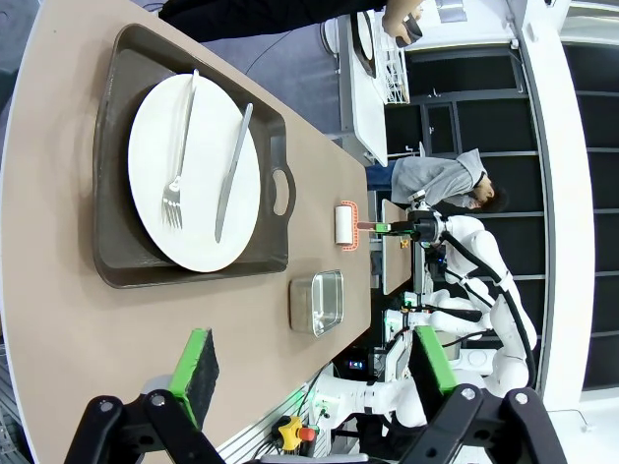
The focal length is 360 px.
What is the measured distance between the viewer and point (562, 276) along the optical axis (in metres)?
3.290

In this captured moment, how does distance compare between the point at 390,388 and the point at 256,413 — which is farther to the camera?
the point at 390,388

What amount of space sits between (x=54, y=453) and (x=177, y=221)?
0.978ft

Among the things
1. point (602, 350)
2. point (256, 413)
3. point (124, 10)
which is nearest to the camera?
point (124, 10)

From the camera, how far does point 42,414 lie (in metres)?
0.229

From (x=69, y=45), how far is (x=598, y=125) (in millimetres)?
4812

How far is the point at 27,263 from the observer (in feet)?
0.788

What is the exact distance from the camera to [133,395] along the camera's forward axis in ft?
1.105

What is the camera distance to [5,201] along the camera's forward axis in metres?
0.220

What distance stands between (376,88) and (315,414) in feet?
4.774

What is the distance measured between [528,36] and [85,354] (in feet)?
16.557

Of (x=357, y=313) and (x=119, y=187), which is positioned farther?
(x=357, y=313)

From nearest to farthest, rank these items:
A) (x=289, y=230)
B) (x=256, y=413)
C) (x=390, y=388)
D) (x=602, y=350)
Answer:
1. (x=256, y=413)
2. (x=289, y=230)
3. (x=390, y=388)
4. (x=602, y=350)

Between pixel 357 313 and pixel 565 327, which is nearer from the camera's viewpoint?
pixel 357 313

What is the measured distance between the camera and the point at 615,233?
305.4 cm

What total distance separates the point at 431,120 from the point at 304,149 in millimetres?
4048

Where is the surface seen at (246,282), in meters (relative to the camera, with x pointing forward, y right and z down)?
(0.563, -0.101, 0.081)

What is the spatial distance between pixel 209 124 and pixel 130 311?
26.4 centimetres

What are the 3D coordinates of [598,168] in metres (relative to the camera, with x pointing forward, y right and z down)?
(3.151, 3.366, -0.754)

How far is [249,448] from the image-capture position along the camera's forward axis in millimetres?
769

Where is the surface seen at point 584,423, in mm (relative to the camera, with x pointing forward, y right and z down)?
(2688, 3042, 2101)

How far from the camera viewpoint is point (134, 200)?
0.333 meters

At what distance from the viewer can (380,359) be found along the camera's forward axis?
7.348 feet
